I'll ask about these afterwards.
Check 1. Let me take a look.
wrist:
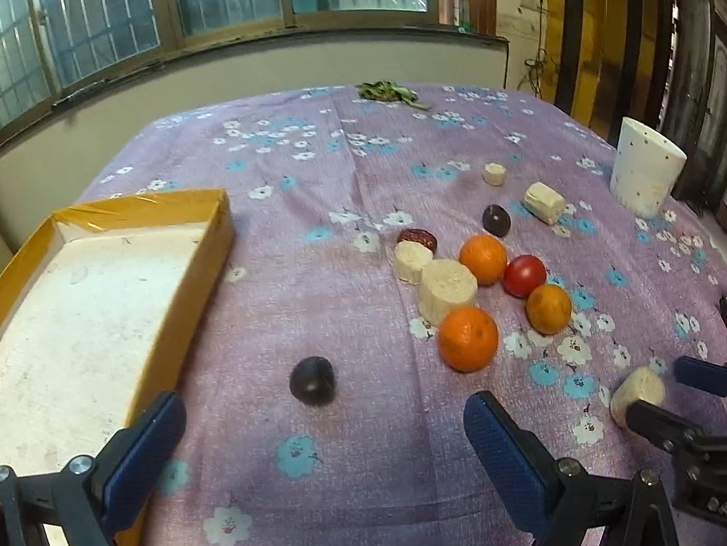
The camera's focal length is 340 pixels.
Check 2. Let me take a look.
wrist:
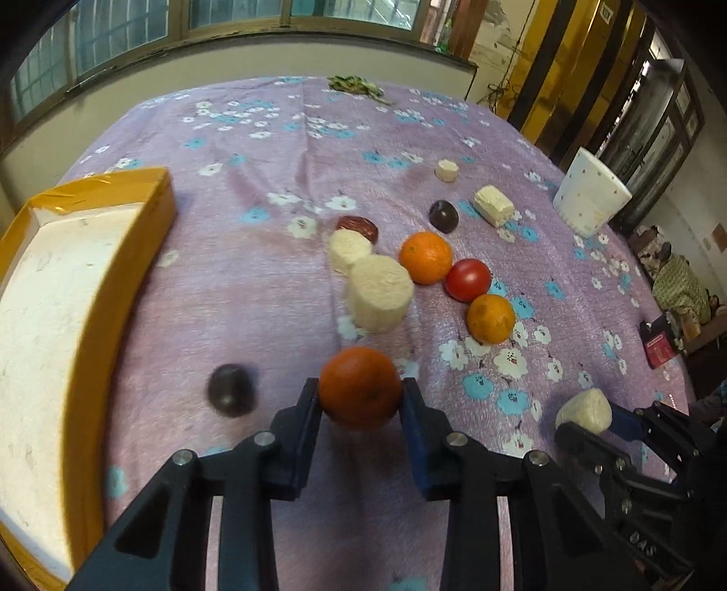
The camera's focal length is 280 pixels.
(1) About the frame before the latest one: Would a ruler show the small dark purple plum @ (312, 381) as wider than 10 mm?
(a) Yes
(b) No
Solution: a
